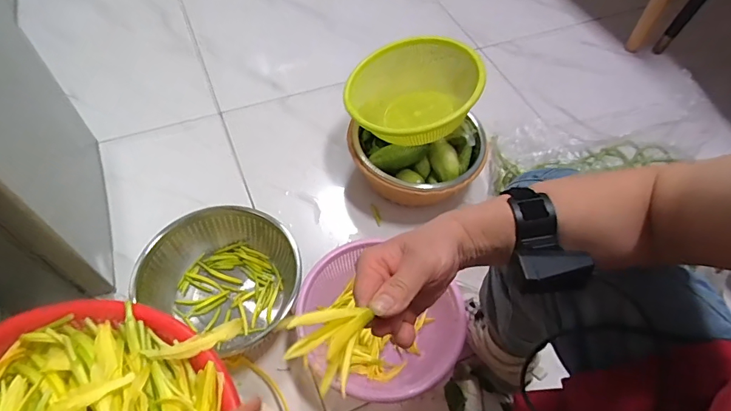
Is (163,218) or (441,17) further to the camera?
(441,17)

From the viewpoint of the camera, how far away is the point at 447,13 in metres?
1.430

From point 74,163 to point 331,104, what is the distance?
0.606 m

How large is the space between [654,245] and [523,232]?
10.8 centimetres

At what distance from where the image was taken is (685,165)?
1.213 ft

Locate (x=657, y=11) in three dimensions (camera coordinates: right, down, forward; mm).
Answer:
(712, -474, 1088)

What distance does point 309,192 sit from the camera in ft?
3.346

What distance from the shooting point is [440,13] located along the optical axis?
142.9 centimetres

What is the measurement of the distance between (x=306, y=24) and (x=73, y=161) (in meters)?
0.807

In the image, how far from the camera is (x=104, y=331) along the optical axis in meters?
0.382

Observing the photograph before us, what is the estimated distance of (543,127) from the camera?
1.002 metres

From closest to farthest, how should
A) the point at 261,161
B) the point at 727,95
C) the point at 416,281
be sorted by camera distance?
1. the point at 416,281
2. the point at 261,161
3. the point at 727,95

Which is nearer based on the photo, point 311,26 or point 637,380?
point 637,380

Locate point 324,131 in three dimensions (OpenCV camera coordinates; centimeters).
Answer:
(-10.2, -18.4, 110.5)

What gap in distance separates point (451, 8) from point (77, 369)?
4.601 ft

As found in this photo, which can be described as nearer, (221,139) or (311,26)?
(221,139)

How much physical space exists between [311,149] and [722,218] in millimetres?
861

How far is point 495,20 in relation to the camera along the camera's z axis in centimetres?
142.7

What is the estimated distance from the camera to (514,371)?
70.8 cm

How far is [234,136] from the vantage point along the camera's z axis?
1.047 metres

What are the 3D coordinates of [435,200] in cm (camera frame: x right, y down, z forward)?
(15.0, -1.1, 96.4)

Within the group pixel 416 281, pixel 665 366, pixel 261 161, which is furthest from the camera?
pixel 261 161

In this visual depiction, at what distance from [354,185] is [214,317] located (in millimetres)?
394
